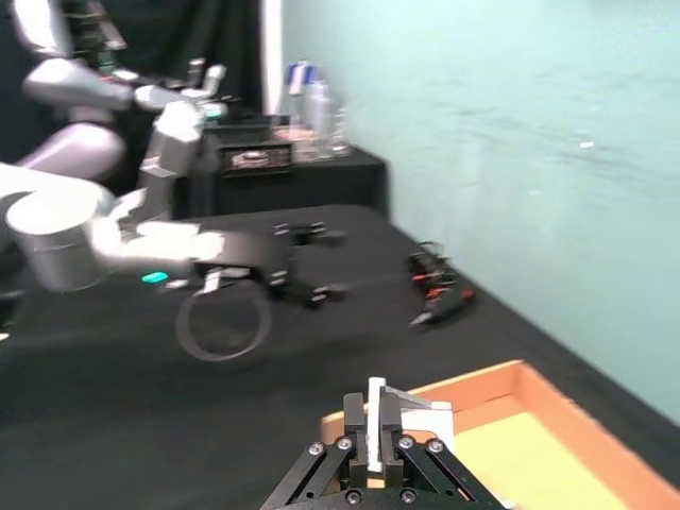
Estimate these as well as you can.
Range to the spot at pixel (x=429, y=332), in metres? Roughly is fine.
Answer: Around 0.51 metres
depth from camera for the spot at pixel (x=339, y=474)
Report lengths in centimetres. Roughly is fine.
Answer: Around 13 centimetres
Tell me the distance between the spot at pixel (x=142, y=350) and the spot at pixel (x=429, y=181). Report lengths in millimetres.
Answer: Around 921 millimetres
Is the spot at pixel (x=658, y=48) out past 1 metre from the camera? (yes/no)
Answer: No
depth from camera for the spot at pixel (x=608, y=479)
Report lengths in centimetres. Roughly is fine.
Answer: Around 32 centimetres
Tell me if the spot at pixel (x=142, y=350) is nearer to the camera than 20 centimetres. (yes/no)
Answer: No
